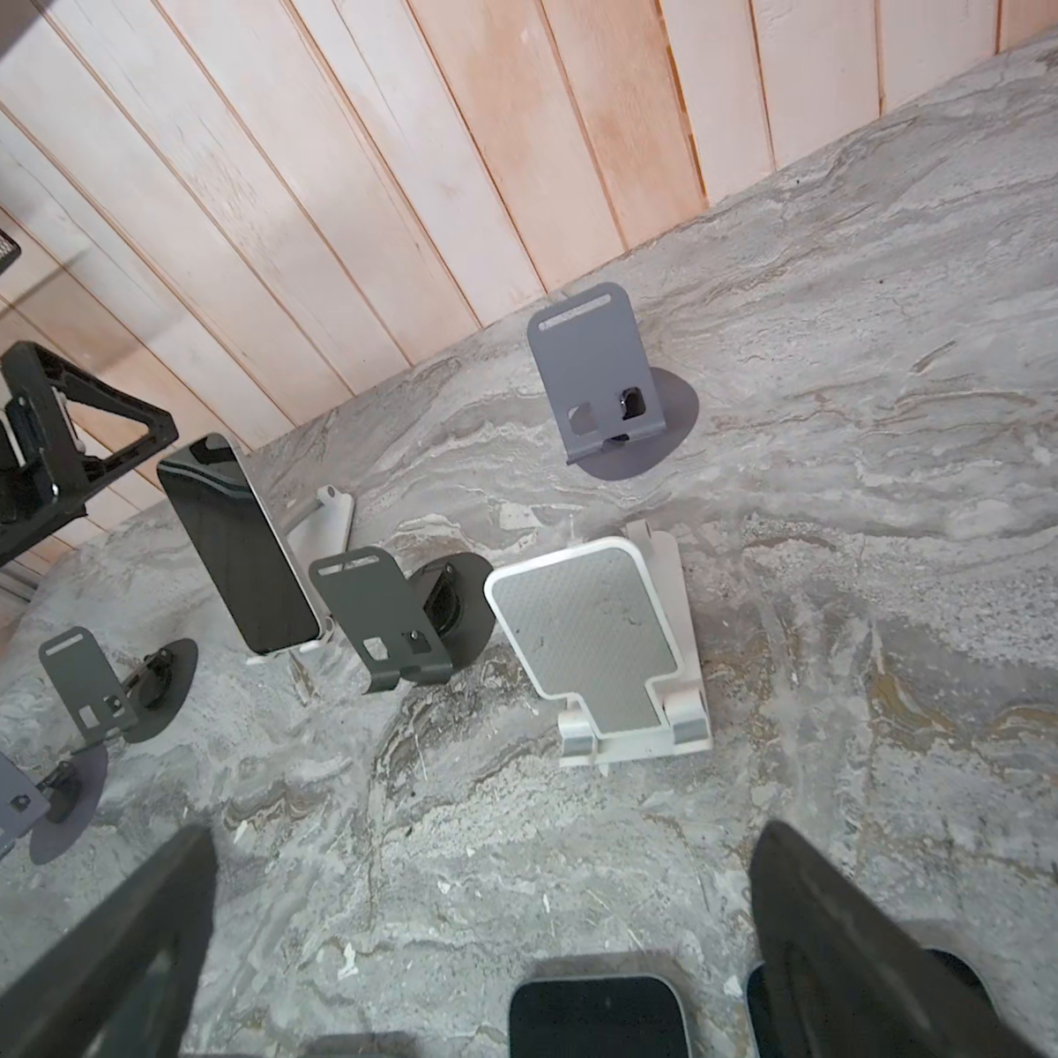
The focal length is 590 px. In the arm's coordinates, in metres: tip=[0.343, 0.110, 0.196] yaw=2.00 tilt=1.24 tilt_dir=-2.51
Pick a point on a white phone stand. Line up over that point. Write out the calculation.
White phone stand: pixel (595, 619)
Spot straight below the gripper: (735, 972)
Error right in the picture ≈ -0.009 m
Error up in the picture ≈ 0.103 m
Picture right, in the arm's axes = (cos(yaw), sin(yaw)) = (cos(2.00), sin(2.00)) = (-0.416, 0.909)
Picture up, in the arm's axes = (-sin(yaw), cos(yaw)) = (-0.909, -0.416)
Move = error right · picture right + error up · picture up = -0.009 · (-0.416, 0.909) + 0.103 · (-0.909, -0.416) = (-0.090, -0.051) m
New position = tip + move = (0.343, 0.110) + (-0.090, -0.051) = (0.253, 0.059) m
Distance to move = √((-0.090)² + (-0.051)²) = 0.103 m
Lined up already (within 0.02 m)? 0.103 ≥ 0.02, so no
